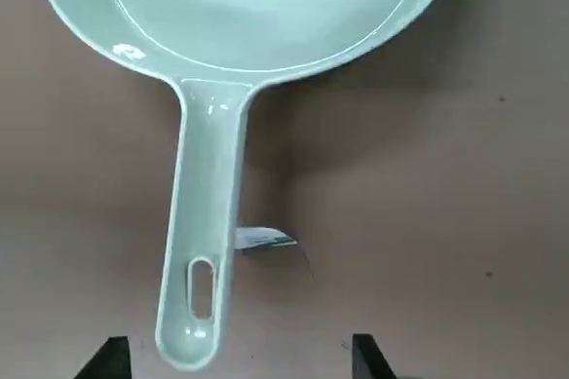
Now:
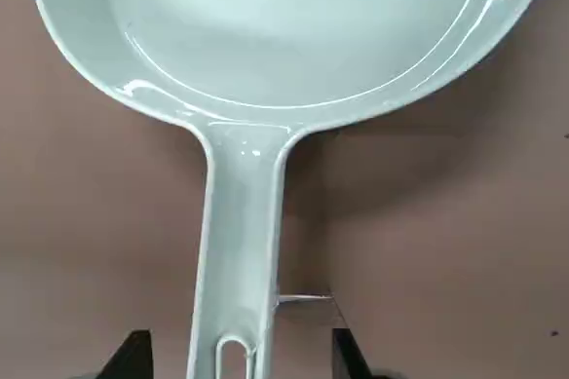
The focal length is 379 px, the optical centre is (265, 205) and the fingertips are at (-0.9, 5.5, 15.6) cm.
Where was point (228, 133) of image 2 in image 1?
[200, 88]
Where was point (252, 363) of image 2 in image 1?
[216, 279]
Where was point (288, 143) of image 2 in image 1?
[248, 94]
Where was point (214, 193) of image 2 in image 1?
[186, 138]
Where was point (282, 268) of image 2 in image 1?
[249, 210]
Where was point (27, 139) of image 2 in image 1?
[26, 95]
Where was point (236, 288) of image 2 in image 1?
[204, 223]
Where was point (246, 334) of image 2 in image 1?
[212, 256]
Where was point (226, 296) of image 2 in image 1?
[196, 229]
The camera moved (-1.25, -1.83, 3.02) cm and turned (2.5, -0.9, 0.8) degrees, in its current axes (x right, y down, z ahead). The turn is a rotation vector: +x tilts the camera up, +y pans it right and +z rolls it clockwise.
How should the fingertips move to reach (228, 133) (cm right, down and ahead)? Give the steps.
Match in image 1: (200, 88)
Lens distortion: small
Without the rotation = (200, 88) rotated by (-2.5, 0.9, -0.8) degrees = (205, 107)
Parallax in y = 107 - 133 = -26 px
Pixels from centre = 107 - 205 = -98 px
Depth = (focal length * move down - pixels from centre * move ahead) / parallax = (379 * (-1.83) - (-98) * 3.02) / (-26) = (-693.57 - (-295.96)) / (-26) = -397.61 / (-26) = 15.3 cm
Right of the camera = (x - centre x) * depth / focal length = (228 - 265) * 15.3 / 379 = -1.5 cm
Down from the camera = (y - centre y) * depth / focal length = (133 - 205) * 15.3 / 379 = -2.9 cm
Offset = (right, down, depth) - fingertips = (-1.5, -2.9, 15.3) - (-0.9, 5.5, 15.6) = (-0.6, -8.4, -0.3) cm
Is that point where the fingertips would close? no
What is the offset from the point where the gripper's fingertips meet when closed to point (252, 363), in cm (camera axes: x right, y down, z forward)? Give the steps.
Match in image 1: (216, 279)
Lens distortion: small
Without the rotation = (216, 279) rotated by (-2.5, 0.9, -0.8) degrees = (223, 297)
Parallax in y = 297 - 363 = -66 px
Pixels from centre = 297 - 205 = 92 px
Depth = (focal length * move down - pixels from centre * move ahead) / parallax = (379 * (-1.83) - 92 * 3.02) / (-66) = (-693.57 - 277.84) / (-66) = -971.41 / (-66) = 14.7 cm
Right of the camera = (x - centre x) * depth / focal length = (252 - 265) * 14.7 / 379 = -0.5 cm
Down from the camera = (y - centre y) * depth / focal length = (363 - 205) * 14.7 / 379 = 6.1 cm
Offset = (right, down, depth) - fingertips = (-0.5, 6.1, 14.7) - (-0.9, 5.5, 15.6) = (0.4, 0.6, -0.9) cm
Is that point where the fingertips would close? yes
